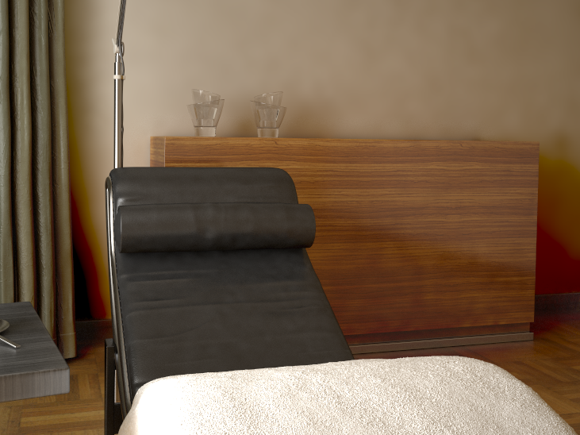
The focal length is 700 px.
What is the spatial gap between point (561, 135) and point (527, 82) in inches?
13.7

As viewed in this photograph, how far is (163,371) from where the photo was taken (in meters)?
1.64

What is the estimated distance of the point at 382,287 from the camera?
298 centimetres

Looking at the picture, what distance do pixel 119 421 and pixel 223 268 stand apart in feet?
1.63

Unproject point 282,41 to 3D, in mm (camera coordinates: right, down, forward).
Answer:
(-36, -808, 3178)

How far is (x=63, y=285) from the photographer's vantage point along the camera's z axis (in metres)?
2.73

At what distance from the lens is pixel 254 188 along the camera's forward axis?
214 centimetres

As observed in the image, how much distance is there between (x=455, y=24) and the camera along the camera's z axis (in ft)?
11.3

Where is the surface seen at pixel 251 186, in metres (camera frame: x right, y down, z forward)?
(-0.12, -0.10, 2.14)

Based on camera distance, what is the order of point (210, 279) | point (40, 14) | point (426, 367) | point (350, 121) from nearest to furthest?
point (426, 367), point (210, 279), point (40, 14), point (350, 121)

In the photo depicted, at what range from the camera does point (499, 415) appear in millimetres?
1074

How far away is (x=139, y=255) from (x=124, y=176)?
262 millimetres

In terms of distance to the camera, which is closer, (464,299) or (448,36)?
(464,299)

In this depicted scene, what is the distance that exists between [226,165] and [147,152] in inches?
20.0

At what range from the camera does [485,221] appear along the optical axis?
311 centimetres

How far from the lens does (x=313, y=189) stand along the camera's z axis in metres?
2.83

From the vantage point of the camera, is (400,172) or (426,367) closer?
(426,367)

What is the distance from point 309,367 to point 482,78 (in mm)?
2676

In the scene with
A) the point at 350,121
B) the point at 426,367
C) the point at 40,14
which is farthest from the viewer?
the point at 350,121

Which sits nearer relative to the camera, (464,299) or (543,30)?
(464,299)

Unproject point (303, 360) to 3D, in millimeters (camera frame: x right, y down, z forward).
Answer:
(32, 351, 1757)

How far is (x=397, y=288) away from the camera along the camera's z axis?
301cm

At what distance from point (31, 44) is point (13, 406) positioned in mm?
1294
